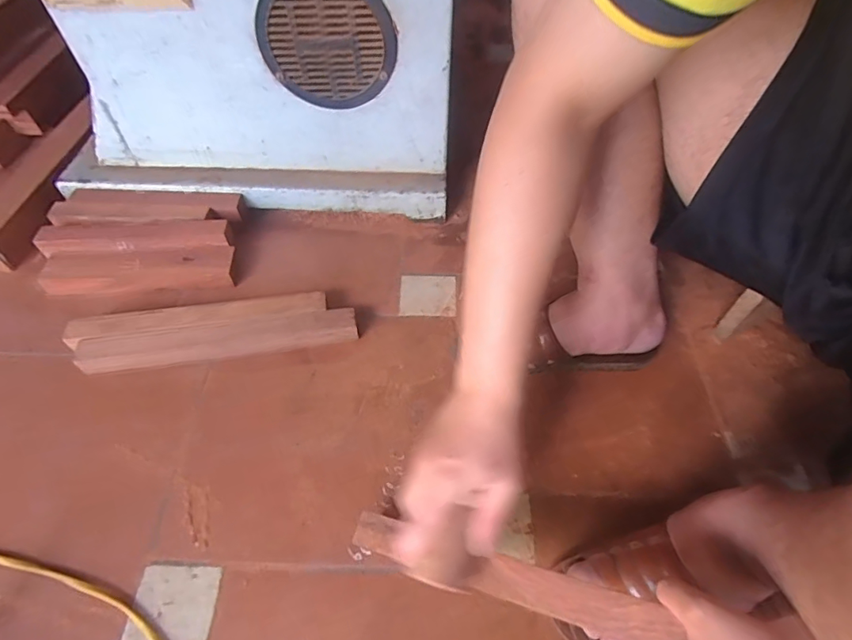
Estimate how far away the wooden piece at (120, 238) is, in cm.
68.5
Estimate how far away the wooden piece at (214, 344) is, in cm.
61.0
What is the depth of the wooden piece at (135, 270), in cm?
67.9
